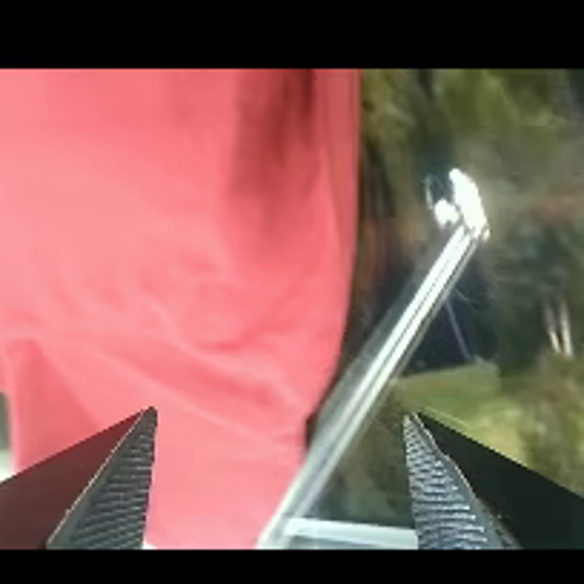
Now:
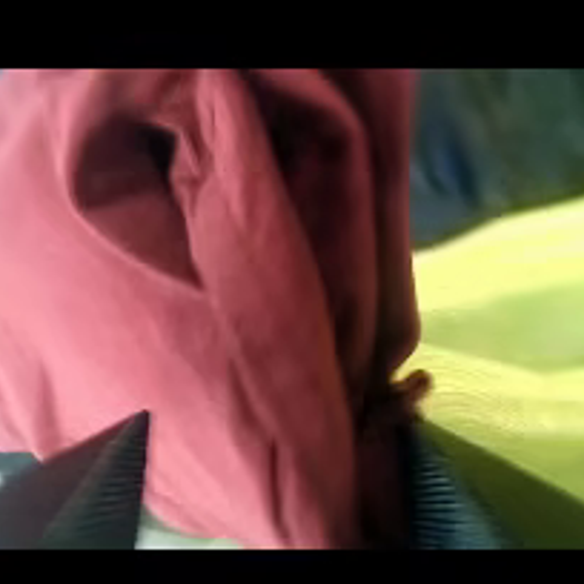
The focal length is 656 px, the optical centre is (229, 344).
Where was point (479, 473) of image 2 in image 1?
on the gripper
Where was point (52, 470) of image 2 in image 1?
on the gripper
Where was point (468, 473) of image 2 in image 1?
on the gripper
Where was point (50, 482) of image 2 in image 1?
on the gripper
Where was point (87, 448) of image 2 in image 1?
on the gripper
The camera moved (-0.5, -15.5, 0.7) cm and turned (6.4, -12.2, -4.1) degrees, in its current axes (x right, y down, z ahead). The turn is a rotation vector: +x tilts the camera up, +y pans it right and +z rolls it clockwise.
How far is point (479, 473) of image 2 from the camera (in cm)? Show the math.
Same point in image 1: it moves with the camera, so can't triangulate
Depth: about 13.3 cm
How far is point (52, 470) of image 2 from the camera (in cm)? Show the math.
Same point in image 1: it moves with the camera, so can't triangulate
Depth: about 13.3 cm
